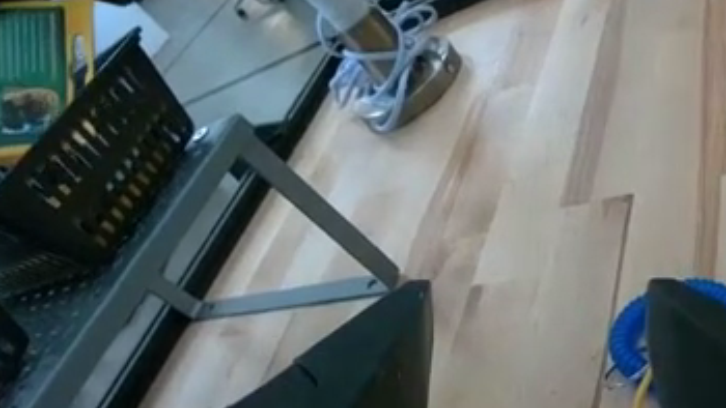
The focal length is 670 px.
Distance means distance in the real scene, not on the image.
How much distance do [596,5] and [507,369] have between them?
294 millimetres

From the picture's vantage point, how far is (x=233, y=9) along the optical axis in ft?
17.14

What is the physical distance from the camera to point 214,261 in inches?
22.57

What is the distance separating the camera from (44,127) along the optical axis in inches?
12.03

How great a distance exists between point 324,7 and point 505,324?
0.987 ft

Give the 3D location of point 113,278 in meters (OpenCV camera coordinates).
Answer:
(-0.098, 0.030, 0.292)

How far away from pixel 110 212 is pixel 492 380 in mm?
179

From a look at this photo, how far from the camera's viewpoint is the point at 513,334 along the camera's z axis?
31.2 centimetres

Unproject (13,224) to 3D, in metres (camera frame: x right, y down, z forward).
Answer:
(-0.128, 0.007, 0.276)

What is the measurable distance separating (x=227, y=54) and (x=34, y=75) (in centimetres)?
433.7

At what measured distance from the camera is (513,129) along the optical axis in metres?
0.43

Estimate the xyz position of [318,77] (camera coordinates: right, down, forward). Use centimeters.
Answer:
(-4.2, -12.9, 69.7)

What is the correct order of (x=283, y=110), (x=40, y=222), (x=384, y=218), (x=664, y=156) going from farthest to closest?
(x=283, y=110)
(x=384, y=218)
(x=664, y=156)
(x=40, y=222)

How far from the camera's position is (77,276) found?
0.31 m

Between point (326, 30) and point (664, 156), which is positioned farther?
point (326, 30)

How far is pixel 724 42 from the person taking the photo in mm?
344

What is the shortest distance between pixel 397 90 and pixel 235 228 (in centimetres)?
18.4

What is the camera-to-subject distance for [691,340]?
8.3 centimetres

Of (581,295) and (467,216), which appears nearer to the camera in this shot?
(581,295)

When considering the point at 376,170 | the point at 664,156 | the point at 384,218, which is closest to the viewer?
the point at 664,156

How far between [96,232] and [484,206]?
0.672 feet

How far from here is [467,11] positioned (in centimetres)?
61.2

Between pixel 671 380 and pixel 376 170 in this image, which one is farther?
pixel 376 170
